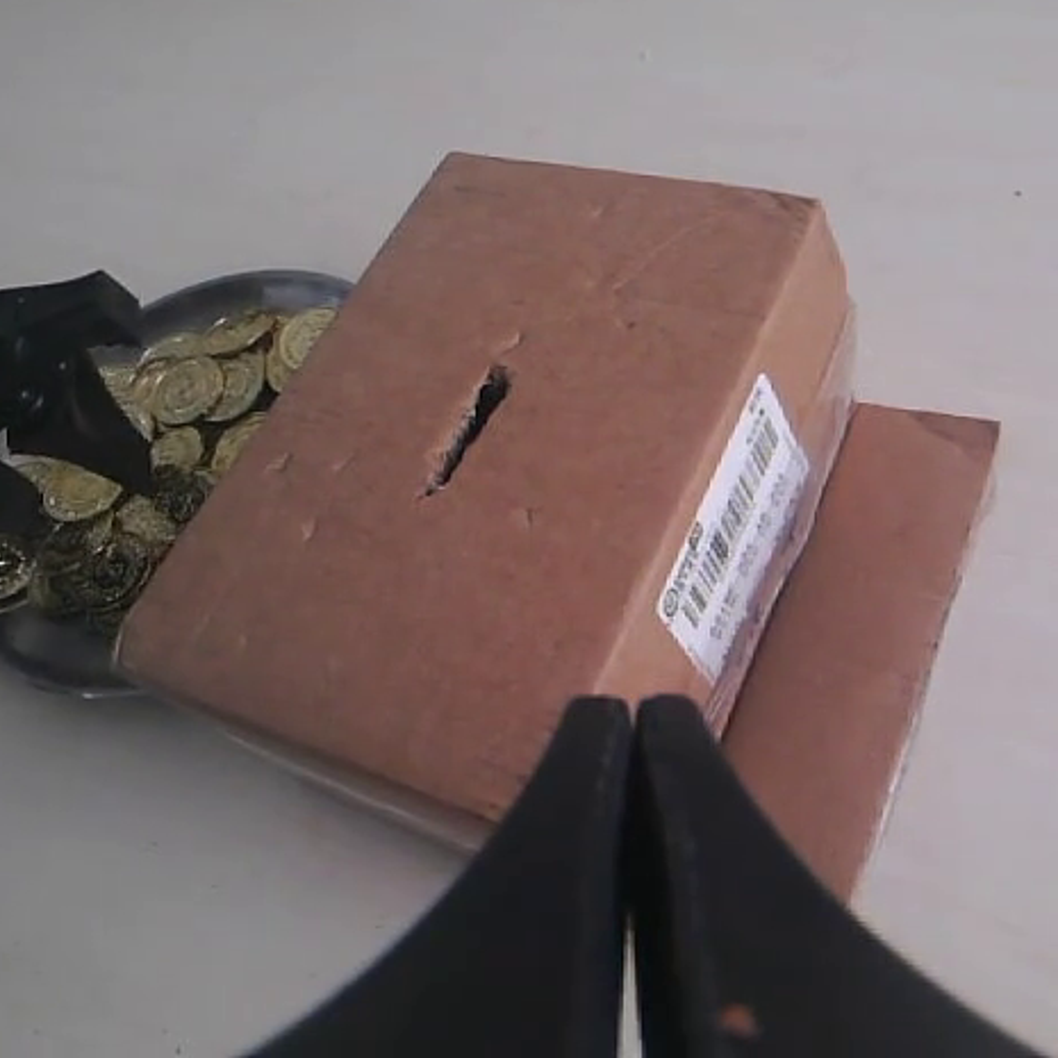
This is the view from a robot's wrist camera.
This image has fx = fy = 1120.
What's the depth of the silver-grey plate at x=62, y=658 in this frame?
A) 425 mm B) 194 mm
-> A
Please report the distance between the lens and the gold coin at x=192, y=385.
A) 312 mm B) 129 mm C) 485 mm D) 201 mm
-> C
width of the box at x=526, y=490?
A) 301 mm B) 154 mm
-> B
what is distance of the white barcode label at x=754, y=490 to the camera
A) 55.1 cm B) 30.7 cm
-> B
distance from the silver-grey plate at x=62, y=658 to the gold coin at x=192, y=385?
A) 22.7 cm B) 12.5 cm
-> B
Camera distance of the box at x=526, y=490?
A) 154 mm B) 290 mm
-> B
